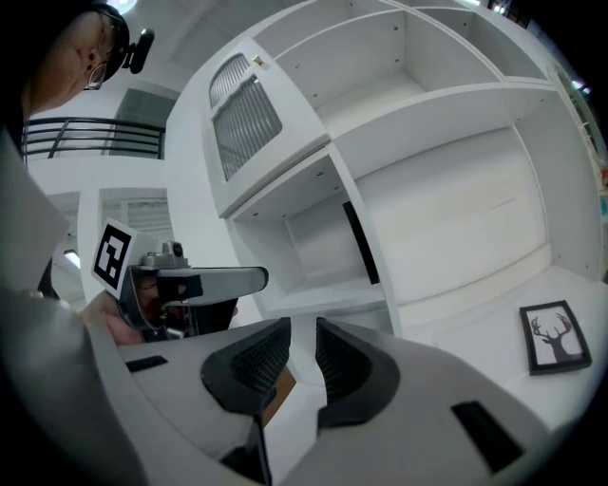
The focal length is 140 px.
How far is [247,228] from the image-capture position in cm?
35.2

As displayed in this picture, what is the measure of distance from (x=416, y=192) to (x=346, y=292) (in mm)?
361

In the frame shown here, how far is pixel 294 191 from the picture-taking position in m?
0.304

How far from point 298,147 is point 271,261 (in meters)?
0.288

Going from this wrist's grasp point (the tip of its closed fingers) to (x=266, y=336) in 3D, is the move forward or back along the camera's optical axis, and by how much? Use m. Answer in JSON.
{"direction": "back", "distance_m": 0.031}

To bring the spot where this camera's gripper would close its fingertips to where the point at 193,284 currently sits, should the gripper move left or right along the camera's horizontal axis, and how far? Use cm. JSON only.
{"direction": "left", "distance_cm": 9.1}

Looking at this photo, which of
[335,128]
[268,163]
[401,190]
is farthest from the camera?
[401,190]

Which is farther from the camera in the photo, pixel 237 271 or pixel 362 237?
pixel 362 237

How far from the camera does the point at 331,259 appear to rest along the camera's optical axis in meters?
0.482

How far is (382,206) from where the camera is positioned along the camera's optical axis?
0.394 m

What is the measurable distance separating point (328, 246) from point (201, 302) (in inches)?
16.23

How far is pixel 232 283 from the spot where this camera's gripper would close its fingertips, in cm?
6.6

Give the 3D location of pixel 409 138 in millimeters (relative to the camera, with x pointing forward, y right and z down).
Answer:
(225, 230, -235)

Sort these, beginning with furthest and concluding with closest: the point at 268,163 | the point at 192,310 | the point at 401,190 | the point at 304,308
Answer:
1. the point at 401,190
2. the point at 304,308
3. the point at 268,163
4. the point at 192,310

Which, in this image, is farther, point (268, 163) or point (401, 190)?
point (401, 190)

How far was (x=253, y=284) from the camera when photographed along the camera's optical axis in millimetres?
139

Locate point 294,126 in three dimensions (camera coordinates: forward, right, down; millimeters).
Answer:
(198, -16, -199)

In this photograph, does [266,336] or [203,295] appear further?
[203,295]

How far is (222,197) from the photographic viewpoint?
30.2 centimetres

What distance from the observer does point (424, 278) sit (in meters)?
0.362

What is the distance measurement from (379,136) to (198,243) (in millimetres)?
1194

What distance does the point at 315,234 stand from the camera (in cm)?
49.3

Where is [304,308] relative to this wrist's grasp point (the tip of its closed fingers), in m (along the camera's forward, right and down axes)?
(0.163, 0.008, 0.069)

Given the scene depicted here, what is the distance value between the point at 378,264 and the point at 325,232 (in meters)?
0.293

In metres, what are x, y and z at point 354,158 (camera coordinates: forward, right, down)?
(0.273, 0.110, -0.189)

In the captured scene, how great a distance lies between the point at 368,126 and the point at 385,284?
245mm

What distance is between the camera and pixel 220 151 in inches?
11.81
